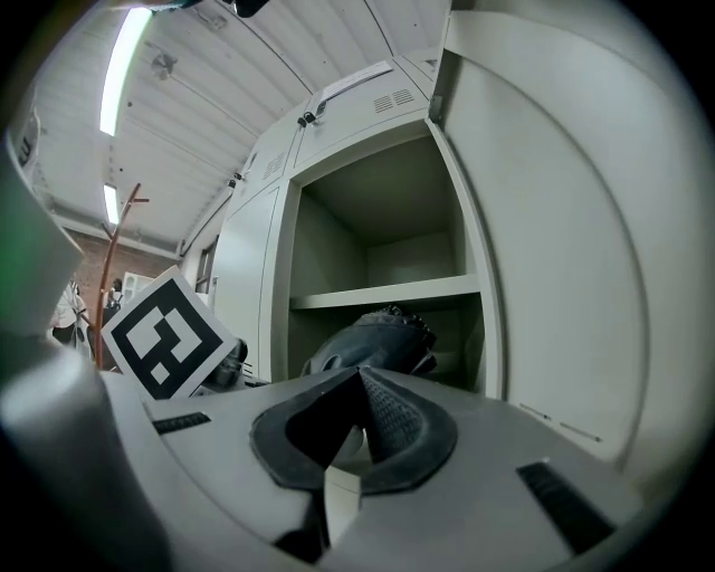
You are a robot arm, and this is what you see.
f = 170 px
**Question:** What distance is the umbrella at column 374, row 332 from the camera at in cm?
**Answer:** 16.5 cm

**Question:** Guess how far the point at column 478, row 165 is from the lens. (Unit: cm)
**Answer:** 11.7 cm

**Question:** What's the distance from my viewpoint to the point at column 259, row 292 in cm?
**Answer:** 24.0 cm

